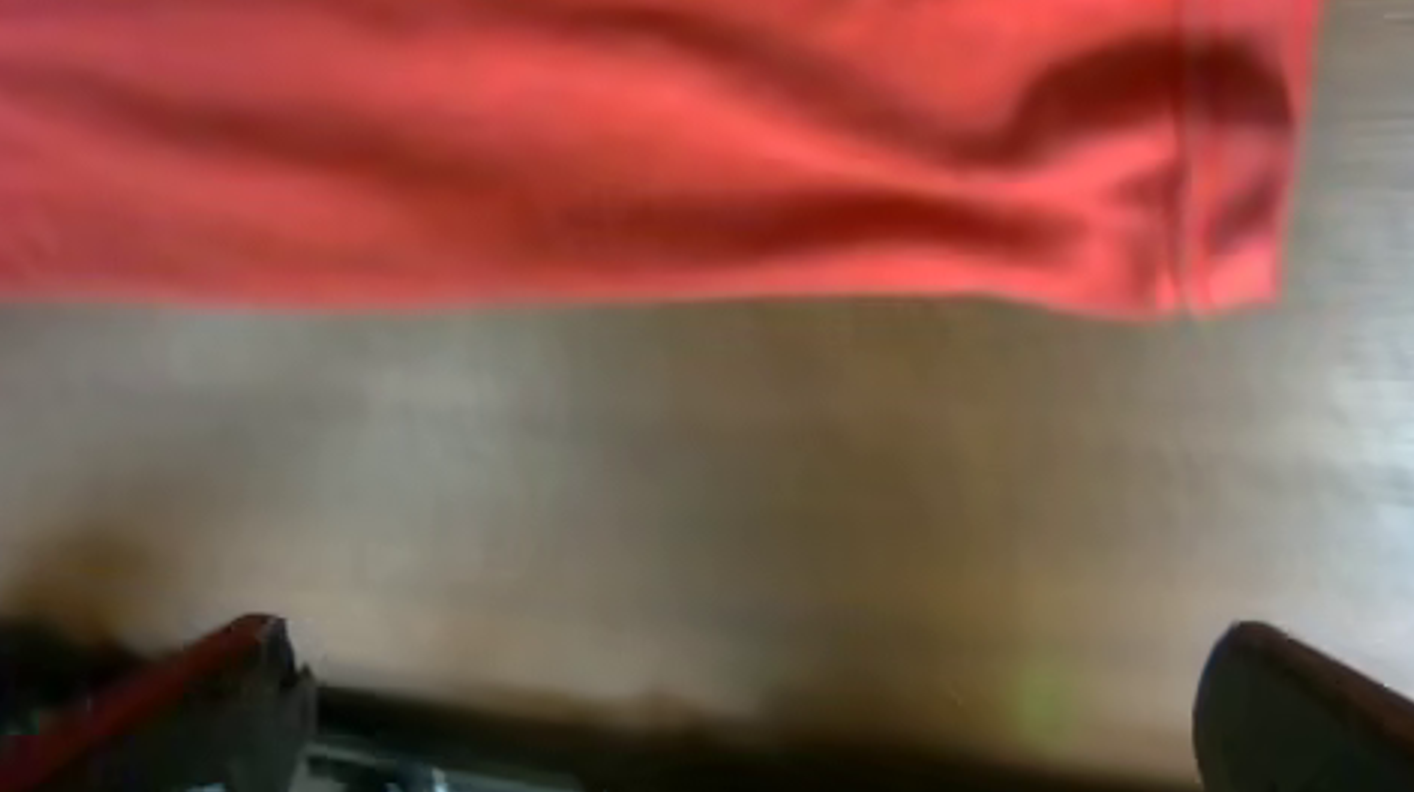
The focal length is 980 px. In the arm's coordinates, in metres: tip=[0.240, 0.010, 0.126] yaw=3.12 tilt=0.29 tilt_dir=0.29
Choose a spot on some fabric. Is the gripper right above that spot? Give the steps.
Fabric: at (274, 40)
Spot straight below the gripper: (925, 184)
Error right in the picture ≈ -0.162 m
Error up in the picture ≈ 0.016 m
Picture right, in the arm's axes = (cos(yaw), sin(yaw)) = (cos(3.12), sin(3.12)) = (-1.000, 0.022)
Picture up, in the arm's axes = (-sin(yaw), cos(yaw)) = (-0.022, -1.000)
Move = error right × picture right + error up × picture up = -0.162 × (-1.000, 0.022) + 0.016 × (-0.022, -1.000) = (0.162, -0.020) m
Goal = tip + move = (0.240, 0.010) + (0.162, -0.020) = (0.402, -0.010) m
Length of the move = √(0.162² + (-0.020)²) = 0.163 m
Lined up (within 0.02 m)? 0.163 ≥ 0.02, so no
